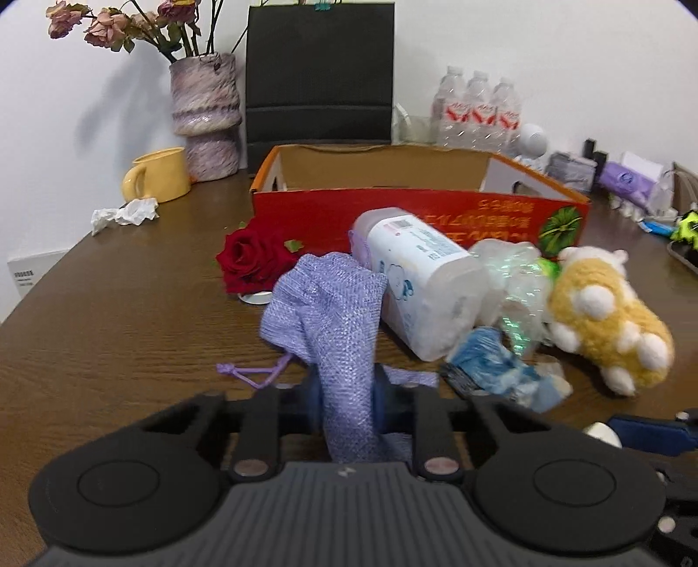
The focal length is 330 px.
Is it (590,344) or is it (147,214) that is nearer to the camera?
(590,344)

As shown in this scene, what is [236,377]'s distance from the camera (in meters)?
0.18

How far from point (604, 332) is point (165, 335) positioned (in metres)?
0.29

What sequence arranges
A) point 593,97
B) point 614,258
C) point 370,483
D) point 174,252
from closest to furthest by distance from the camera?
point 370,483, point 614,258, point 174,252, point 593,97

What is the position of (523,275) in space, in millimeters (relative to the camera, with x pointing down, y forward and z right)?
(-10, 176, 106)

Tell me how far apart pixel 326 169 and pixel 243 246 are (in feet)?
0.88

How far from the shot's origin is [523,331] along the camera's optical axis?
0.17m

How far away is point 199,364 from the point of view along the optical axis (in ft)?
0.60

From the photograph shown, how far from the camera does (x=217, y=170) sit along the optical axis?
1.763ft

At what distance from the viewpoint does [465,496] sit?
0.05 meters

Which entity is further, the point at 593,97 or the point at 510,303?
the point at 593,97

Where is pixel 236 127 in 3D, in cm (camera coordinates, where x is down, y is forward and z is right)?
(-31.6, 54.2, -21.1)

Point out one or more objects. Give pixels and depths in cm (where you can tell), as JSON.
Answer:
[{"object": "yellow mug", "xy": [159, 175], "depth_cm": 42.8}, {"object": "black paper bag", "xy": [321, 74], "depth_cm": 45.9}, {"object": "white bottle", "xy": [421, 279], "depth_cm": 15.9}, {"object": "wooden table", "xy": [109, 314], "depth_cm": 22.0}, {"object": "open red cardboard box", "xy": [419, 214]}, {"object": "lilac woven pouch", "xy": [336, 305]}]

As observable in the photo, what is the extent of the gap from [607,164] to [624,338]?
65.3cm

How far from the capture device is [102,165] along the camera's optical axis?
57.8cm

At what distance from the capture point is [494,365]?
160 mm

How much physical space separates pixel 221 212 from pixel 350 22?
38.9 centimetres

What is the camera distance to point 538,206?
25.4 cm
